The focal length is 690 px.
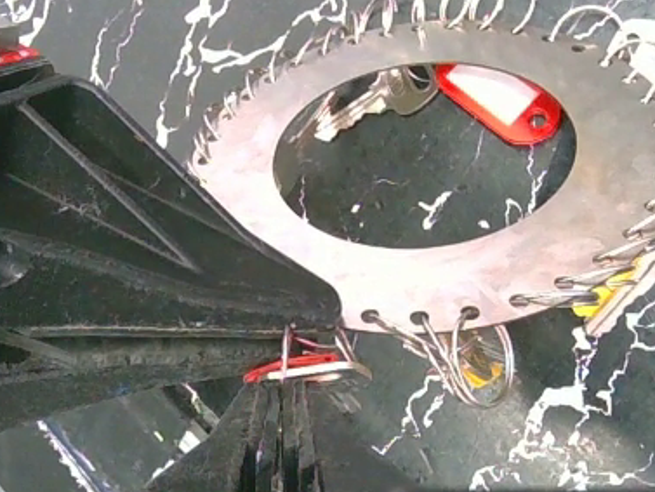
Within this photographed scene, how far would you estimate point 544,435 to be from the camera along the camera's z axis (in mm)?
237

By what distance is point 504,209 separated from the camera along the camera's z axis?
244 millimetres

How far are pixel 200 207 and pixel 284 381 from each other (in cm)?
4.3

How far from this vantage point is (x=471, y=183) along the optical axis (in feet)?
0.82

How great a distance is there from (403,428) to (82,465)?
0.18 meters

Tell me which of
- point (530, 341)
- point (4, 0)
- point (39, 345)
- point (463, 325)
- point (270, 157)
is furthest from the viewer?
point (4, 0)

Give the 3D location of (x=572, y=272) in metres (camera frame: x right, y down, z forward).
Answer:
(0.056, 0.006, 0.159)

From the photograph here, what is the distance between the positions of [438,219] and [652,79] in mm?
81

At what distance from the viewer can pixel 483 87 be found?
234 mm

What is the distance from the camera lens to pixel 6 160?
0.434 ft

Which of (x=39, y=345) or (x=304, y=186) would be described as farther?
(x=304, y=186)

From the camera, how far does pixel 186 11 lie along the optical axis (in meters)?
0.31

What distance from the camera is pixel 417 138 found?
0.26 m

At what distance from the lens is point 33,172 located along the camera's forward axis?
13.4cm

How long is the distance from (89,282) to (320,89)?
0.13 m

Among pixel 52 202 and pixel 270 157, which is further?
pixel 270 157

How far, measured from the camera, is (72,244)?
125mm

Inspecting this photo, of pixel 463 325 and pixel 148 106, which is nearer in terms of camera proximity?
pixel 463 325

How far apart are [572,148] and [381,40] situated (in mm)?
74

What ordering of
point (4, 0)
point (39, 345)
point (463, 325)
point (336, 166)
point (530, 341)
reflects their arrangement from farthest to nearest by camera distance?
point (4, 0), point (336, 166), point (530, 341), point (463, 325), point (39, 345)

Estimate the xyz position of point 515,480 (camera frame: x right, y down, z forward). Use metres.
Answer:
(0.067, 0.084, 0.241)

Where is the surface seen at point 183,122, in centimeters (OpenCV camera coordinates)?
(-6.5, -5.5, 30.9)

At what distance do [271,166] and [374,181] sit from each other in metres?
0.07
